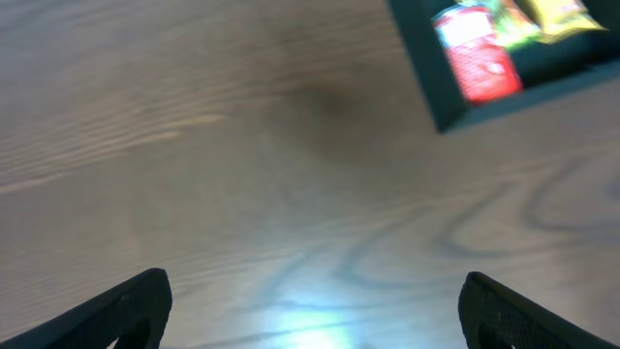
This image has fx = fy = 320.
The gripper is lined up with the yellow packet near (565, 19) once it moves 0.27 m right and 0.07 m up.
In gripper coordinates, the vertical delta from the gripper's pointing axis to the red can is 0.04 m up.
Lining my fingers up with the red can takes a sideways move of 0.16 m right.
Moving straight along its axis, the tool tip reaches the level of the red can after 0.24 m.
